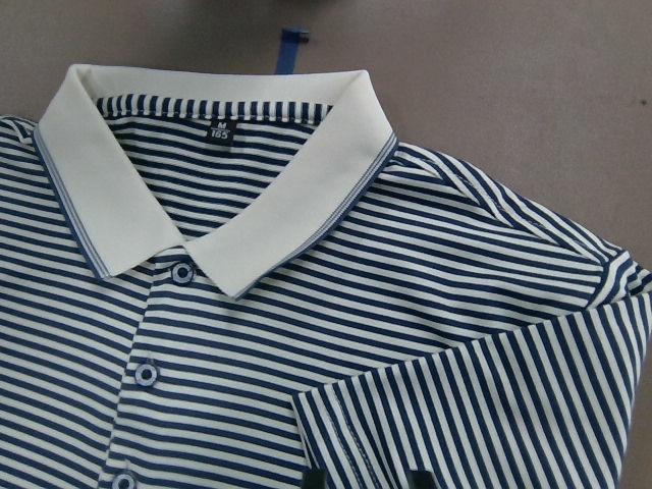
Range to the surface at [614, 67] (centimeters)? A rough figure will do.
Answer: Roughly 24 centimeters from the viewpoint.
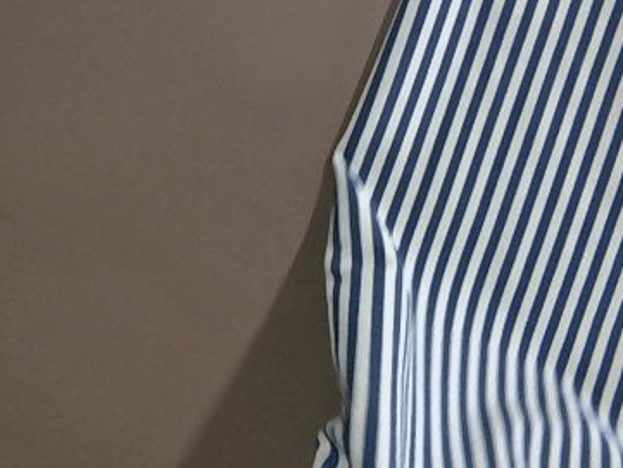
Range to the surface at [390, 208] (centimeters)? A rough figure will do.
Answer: Roughly 24 centimeters from the viewpoint.
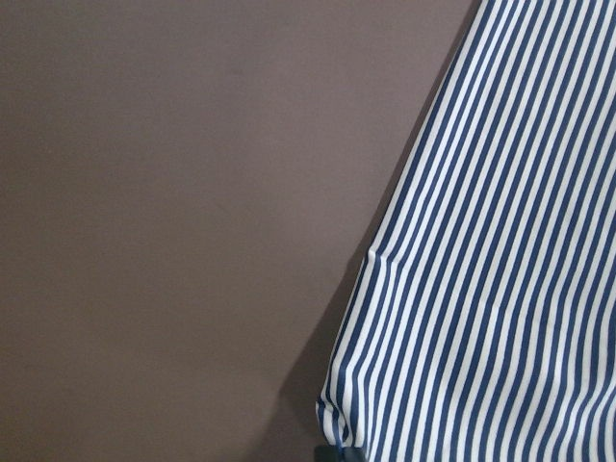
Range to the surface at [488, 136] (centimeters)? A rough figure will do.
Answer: Roughly 22 centimeters from the viewpoint.
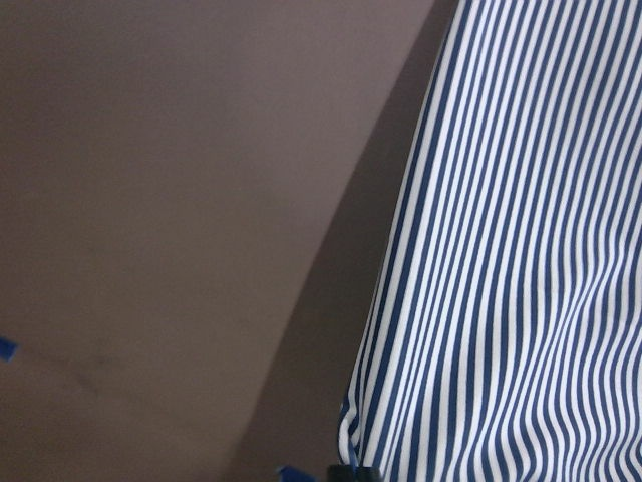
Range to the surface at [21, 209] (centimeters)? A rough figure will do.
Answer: Roughly 23 centimeters from the viewpoint.
